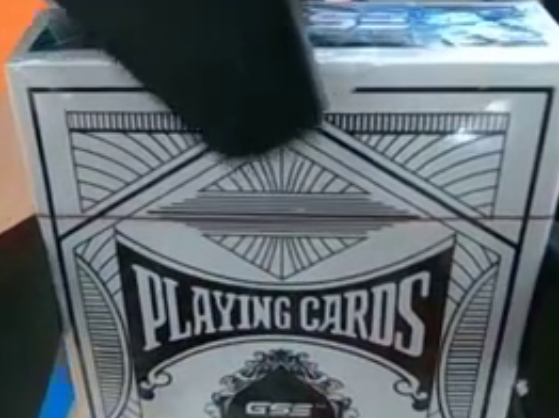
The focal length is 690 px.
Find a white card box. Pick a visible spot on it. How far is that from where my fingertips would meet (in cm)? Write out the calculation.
Where the fingertips would meet: at (272, 230), depth ≈ 11.0 cm
White card box: at (295, 284), depth ≈ 8.9 cm
Ahead = object depth - fingertip depth = 8.9 - 11.0 = -2.1 cm
Right of the fingertips ≈ 0.1 cm
Down from the fingertips ≈ 0.4 cm
Distance = √(ahead² + right² + down²) = √((-2.1)² + 0.1² + 0.4²) = 2.1 cm
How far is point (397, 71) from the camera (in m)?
0.08
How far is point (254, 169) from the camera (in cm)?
8.2
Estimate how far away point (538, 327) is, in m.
0.09
